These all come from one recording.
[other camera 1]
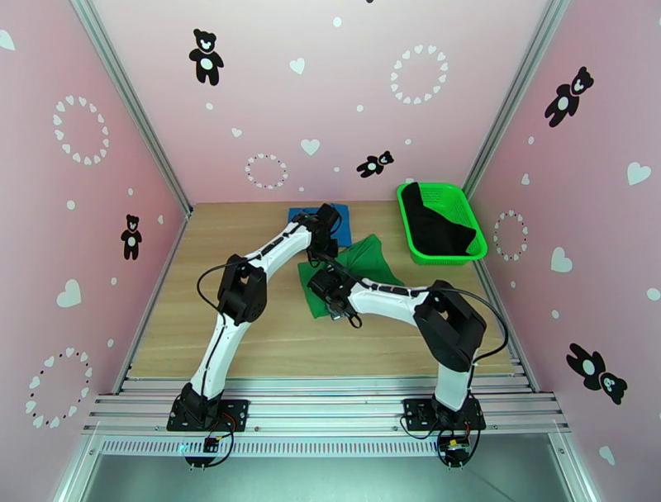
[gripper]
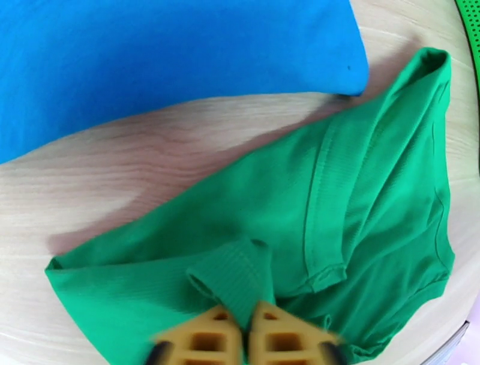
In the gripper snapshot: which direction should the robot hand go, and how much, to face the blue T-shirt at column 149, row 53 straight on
You point straight at the blue T-shirt at column 149, row 53 after moving 4.2 centimetres to the left and 9.3 centimetres up.
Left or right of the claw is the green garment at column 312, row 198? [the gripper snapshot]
Relative to my fingers, the green garment at column 312, row 198 is on my right.
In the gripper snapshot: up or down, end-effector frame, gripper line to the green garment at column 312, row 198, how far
The up/down move of the end effector in its own frame that lines it up with the green garment at column 312, row 198 is 2.3 centimetres up.
